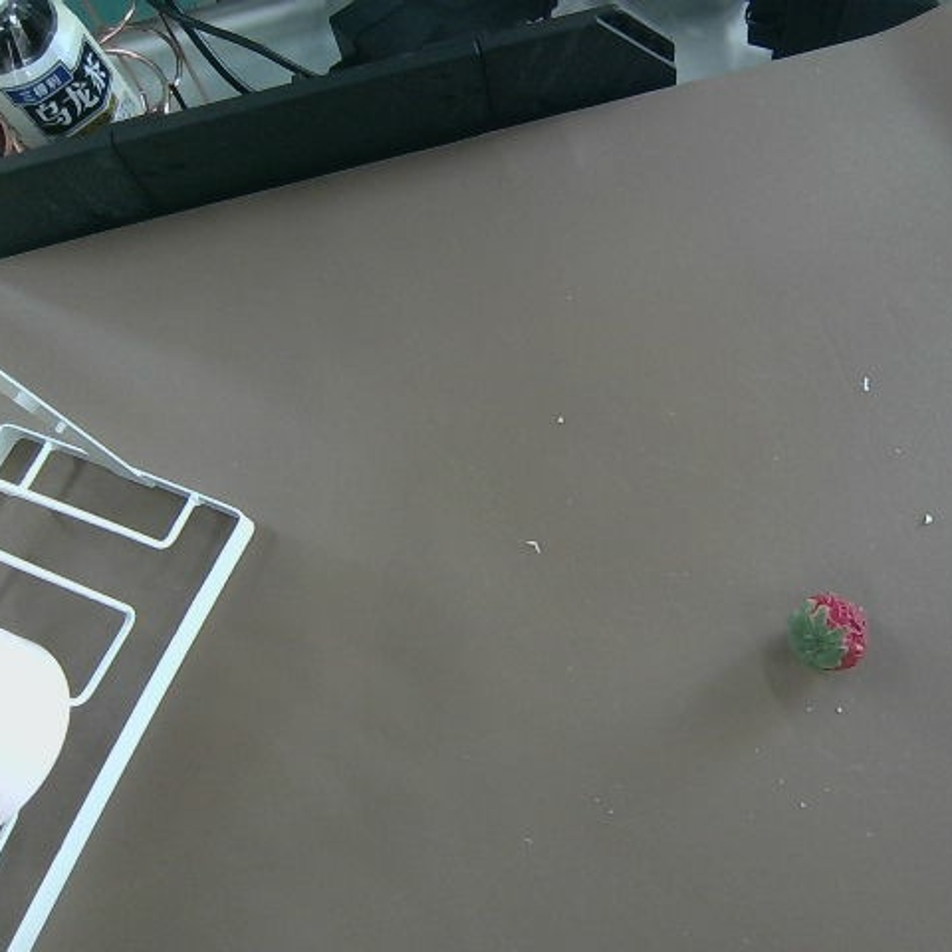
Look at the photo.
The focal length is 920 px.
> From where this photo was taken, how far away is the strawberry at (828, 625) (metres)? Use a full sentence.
From the viewpoint of this photo, the strawberry at (828, 625) is 0.370 m away.
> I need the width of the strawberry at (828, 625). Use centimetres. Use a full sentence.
In reality, the strawberry at (828, 625) is 3.0 cm wide.
